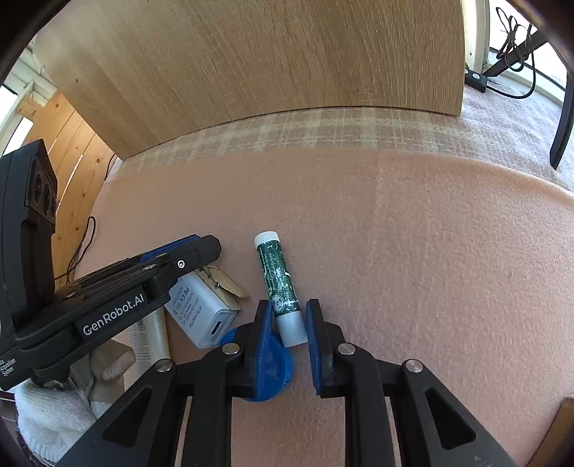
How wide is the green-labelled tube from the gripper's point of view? 15 millimetres
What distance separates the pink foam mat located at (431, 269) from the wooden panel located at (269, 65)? 199 millimetres
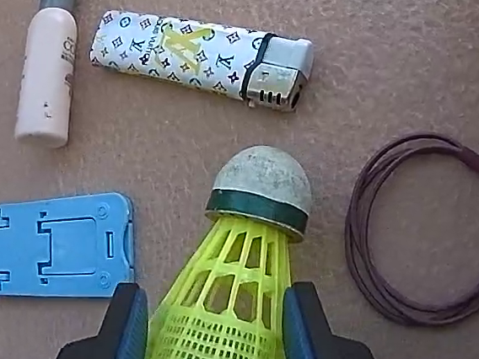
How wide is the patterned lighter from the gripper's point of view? 23 millimetres
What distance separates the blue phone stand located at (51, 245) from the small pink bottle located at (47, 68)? 66 millimetres
